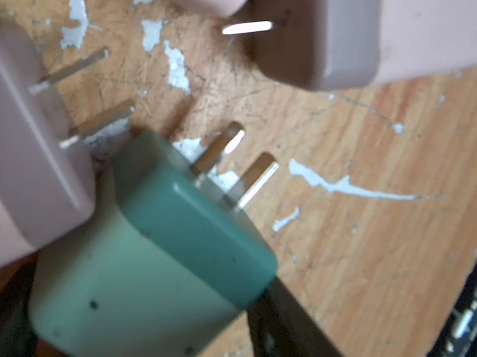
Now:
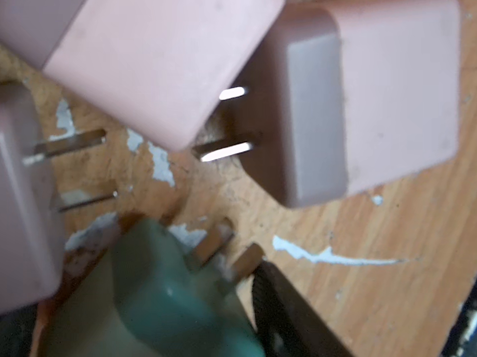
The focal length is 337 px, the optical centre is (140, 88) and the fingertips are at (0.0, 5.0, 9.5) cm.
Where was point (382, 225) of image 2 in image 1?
[403, 156]
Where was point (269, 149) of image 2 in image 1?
[297, 28]
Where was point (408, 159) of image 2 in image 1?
[442, 49]
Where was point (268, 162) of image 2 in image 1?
[295, 47]
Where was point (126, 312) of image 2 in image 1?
[129, 208]
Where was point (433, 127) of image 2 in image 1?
[471, 19]
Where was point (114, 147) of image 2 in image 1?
[129, 47]
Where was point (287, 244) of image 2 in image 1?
[304, 169]
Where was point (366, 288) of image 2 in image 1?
[383, 225]
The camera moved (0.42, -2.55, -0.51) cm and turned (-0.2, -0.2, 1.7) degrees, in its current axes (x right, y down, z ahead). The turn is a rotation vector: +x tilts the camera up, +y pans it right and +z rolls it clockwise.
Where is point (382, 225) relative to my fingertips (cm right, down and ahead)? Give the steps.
Same point in image 1: (403, 156)
Lens distortion: small
With the camera's turn undone = (403, 156) rotated by (0.2, 0.2, -1.7) degrees = (407, 147)
Parallax in y = 147 - 225 = -78 px
Pixels from centre = 147 - 88 = 59 px
Depth = (focal length * move down - pixels from centre * move ahead) / parallax = (337 * (-2.55) - 59 * (-0.51)) / (-78) = (-859.35 - (-30.09)) / (-78) = -829.26 / (-78) = 10.6 cm
Right of the camera ≈ 7.6 cm
Down from the camera ≈ 4.1 cm
From the fingertips = (right, down, depth) - fingertips = (7.6, 4.1, 10.6) - (0.0, 5.0, 9.5) = (7.6, -0.9, 1.1) cm
Between the fingers? no
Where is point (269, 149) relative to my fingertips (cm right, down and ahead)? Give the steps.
Same point in image 1: (297, 28)
Lens distortion: small
With the camera's turn undone = (297, 28) rotated by (0.2, 0.2, -1.7) degrees = (297, 22)
Parallax in y = 22 - 149 = -127 px
Pixels from centre = 22 - 88 = -66 px
Depth = (focal length * move down - pixels from centre * move ahead) / parallax = (337 * (-2.55) - (-66) * (-0.51)) / (-127) = (-859.35 - 33.66) / (-127) = -893.01 / (-127) = 7.0 cm
Right of the camera = (x - centre x) * depth / focal length = (269 - 140) * 7.0 / 337 = 2.7 cm
Down from the camera = (y - centre y) * depth / focal length = (149 - 88) * 7.0 / 337 = 1.3 cm
From the fingertips = (right, down, depth) - fingertips = (2.7, 1.3, 7.0) - (0.0, 5.0, 9.5) = (2.7, -3.7, -2.5) cm
Between the fingers? no
